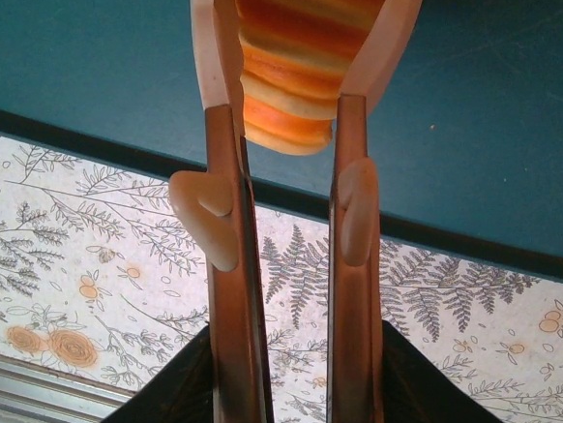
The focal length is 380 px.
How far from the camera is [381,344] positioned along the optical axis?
0.076 m

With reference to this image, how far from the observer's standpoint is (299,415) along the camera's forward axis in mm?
287

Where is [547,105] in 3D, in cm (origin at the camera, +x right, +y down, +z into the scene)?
(11.7, -4.6, 16.2)

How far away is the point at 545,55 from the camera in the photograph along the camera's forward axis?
15.4 centimetres

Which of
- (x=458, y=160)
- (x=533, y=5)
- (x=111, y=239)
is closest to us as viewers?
(x=533, y=5)

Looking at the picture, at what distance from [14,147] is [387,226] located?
0.215 meters

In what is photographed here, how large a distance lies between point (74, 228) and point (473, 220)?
9.21 inches

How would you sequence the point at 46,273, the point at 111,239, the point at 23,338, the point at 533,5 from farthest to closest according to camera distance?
the point at 23,338 → the point at 46,273 → the point at 111,239 → the point at 533,5

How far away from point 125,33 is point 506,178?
0.194 m

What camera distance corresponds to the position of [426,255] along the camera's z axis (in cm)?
20.9

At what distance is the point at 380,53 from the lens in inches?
3.81

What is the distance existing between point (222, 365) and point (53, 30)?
0.608 feet

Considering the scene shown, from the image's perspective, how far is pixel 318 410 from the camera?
0.922ft

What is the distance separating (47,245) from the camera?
0.248 metres

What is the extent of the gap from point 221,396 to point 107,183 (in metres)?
0.178

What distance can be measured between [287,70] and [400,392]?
0.108 metres

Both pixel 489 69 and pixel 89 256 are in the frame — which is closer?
pixel 489 69

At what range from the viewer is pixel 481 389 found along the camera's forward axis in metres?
0.248

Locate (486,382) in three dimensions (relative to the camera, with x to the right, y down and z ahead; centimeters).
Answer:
(13.6, 11.4, 24.5)

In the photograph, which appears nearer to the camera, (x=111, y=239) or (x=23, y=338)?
(x=111, y=239)

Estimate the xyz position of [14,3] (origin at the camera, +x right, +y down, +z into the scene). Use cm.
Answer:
(-12.5, -9.8, 17.8)

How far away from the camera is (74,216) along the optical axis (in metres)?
0.234
